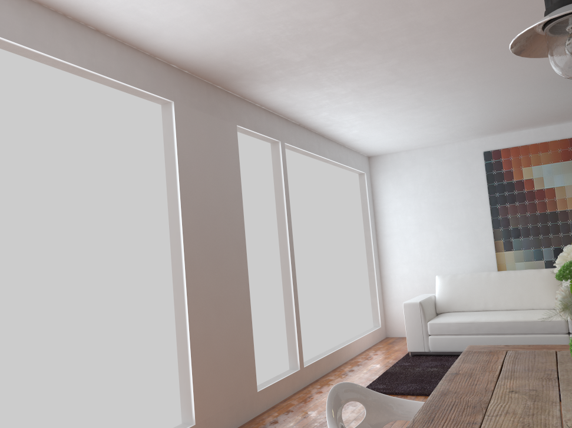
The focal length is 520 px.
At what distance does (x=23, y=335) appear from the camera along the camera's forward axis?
6890 millimetres

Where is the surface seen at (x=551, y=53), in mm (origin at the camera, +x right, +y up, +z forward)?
(792, 479, 1570)

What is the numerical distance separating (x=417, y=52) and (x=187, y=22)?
1.63 metres

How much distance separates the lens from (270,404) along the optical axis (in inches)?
162

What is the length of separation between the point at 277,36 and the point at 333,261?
19.6 feet

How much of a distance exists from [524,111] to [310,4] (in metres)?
3.62

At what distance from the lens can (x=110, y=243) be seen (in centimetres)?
798

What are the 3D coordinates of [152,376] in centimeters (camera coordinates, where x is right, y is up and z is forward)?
(-195, -239, 763)

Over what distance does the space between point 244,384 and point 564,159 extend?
188 inches

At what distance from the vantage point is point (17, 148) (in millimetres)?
7207

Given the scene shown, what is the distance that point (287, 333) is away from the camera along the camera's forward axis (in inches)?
187

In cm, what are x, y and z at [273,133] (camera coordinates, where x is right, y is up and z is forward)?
(-12, 73, 474)

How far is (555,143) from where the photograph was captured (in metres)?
6.32

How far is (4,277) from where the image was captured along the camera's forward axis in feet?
22.8

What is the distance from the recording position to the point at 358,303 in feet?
27.9

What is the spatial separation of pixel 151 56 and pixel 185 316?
65.8 inches

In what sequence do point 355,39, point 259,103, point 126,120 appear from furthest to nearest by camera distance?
point 126,120 → point 259,103 → point 355,39

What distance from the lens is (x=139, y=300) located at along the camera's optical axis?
8.02 metres

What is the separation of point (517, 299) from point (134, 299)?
212 inches

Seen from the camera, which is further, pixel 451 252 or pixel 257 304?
pixel 257 304

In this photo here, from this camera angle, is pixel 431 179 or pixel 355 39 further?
pixel 431 179

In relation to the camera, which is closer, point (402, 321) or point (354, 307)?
point (402, 321)

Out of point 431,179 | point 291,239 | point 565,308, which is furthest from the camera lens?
point 431,179
